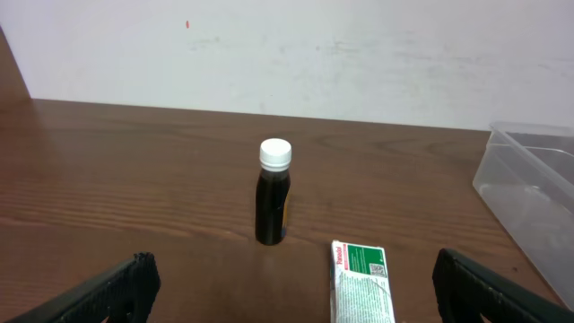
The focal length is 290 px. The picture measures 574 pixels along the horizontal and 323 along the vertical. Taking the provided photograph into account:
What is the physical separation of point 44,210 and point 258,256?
26.8 centimetres

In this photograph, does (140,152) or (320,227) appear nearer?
(320,227)

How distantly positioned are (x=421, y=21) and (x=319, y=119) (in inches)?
10.14

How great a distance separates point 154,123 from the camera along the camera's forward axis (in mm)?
563

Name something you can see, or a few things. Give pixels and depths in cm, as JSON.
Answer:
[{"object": "green-and-white box", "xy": [360, 280], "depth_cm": 25.0}, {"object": "white cap", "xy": [275, 154], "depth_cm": 26.8}]

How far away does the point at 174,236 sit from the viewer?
32.2 centimetres

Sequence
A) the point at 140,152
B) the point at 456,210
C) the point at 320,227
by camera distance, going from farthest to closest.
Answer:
the point at 140,152
the point at 456,210
the point at 320,227

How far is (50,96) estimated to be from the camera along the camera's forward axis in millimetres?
626

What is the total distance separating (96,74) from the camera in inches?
23.43

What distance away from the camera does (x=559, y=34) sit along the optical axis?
518 mm

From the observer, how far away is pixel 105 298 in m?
0.070

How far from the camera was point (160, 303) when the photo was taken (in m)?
0.254

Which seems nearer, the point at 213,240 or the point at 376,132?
the point at 213,240

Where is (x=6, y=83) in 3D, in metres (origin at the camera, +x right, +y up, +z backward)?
(-0.574, 0.159, -0.586)

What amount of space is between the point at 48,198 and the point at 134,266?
15.02 inches

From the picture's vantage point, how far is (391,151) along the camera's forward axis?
521mm

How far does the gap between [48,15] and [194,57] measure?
274 mm

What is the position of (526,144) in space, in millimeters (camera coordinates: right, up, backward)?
(324, 25, -393)
